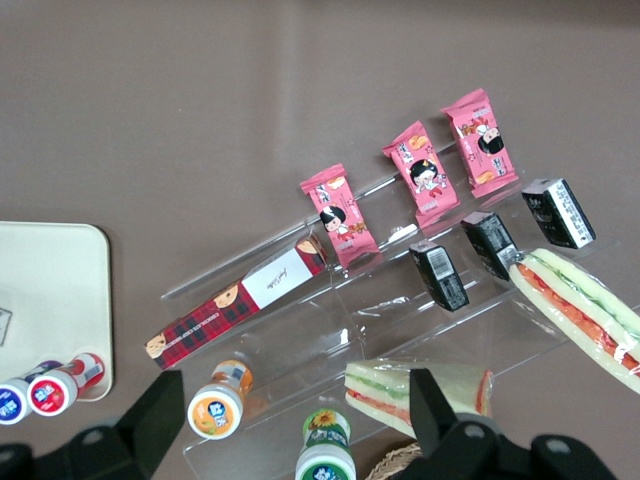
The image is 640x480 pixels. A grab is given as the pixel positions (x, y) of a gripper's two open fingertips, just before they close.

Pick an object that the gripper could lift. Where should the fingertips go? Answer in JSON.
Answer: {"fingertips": [[224, 278], [254, 320]]}

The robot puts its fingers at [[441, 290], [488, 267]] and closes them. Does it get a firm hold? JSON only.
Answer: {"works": false, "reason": "finger_hits_object"}

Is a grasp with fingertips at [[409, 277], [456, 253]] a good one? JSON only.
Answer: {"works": true}

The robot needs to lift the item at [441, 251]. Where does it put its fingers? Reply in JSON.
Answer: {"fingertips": [[416, 283], [458, 262]]}

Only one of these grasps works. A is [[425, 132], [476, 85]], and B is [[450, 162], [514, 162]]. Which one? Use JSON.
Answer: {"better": "B", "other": "off_balance"}

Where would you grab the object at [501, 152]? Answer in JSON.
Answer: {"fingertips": [[443, 165], [504, 130]]}

